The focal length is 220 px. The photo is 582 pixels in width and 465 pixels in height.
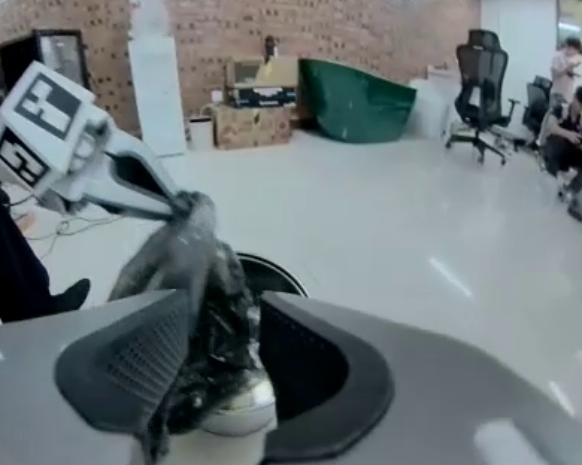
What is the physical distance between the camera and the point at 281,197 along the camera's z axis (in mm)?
1120

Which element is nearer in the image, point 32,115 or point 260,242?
point 32,115

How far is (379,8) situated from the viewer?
1.74 m

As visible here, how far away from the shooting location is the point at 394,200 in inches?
47.45

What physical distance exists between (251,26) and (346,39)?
103.8 centimetres

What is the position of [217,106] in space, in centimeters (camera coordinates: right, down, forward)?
(-56.3, -101.7, 156.1)

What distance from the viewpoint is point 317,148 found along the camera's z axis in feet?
5.80

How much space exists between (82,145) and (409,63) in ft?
11.31

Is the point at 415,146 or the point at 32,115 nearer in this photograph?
the point at 32,115

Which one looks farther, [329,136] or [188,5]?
[329,136]

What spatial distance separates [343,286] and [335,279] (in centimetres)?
3.7

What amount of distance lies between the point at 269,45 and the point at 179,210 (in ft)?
6.41

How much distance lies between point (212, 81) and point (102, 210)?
1427mm

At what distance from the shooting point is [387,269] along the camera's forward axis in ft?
2.69

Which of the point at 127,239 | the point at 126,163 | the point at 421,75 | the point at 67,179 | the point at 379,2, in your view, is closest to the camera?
the point at 67,179

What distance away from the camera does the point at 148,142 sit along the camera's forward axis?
1269mm

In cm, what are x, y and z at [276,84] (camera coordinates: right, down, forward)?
(-5.5, -110.4, 147.5)

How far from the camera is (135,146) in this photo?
184 mm

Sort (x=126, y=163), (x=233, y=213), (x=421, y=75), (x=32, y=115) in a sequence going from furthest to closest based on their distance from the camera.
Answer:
(x=421, y=75), (x=233, y=213), (x=126, y=163), (x=32, y=115)

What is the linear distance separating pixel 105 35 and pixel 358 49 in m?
2.45

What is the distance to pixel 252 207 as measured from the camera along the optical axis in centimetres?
103.0

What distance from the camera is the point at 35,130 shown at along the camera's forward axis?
0.259 ft

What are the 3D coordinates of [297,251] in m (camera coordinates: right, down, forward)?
(0.025, 0.068, 0.845)
